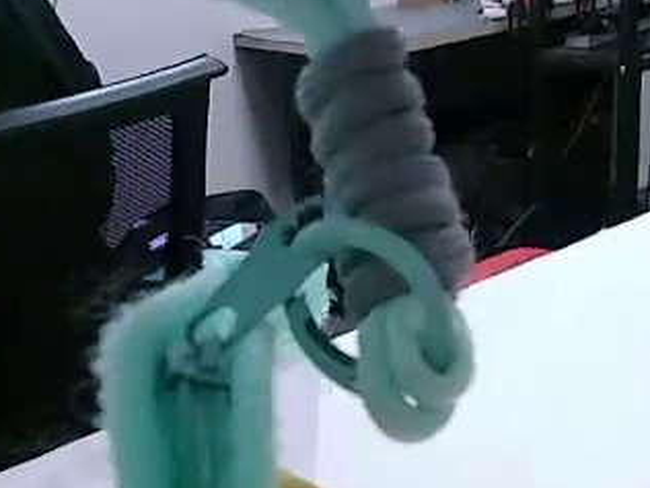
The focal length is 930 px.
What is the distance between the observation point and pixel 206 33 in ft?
8.018

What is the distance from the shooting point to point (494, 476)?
17.81 inches

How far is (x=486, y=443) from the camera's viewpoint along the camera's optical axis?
48.0 centimetres

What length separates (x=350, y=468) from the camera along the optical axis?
0.479 m

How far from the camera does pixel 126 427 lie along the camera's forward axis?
0.100m

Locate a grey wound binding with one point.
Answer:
[379, 173]

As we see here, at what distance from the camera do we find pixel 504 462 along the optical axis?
462 mm

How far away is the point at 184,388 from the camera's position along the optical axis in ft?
0.340

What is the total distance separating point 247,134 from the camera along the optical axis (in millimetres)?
2564

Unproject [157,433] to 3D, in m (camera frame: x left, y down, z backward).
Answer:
(0.018, 0.021, -0.100)

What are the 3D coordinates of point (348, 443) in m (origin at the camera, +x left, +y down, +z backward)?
(-0.013, 0.109, -0.501)
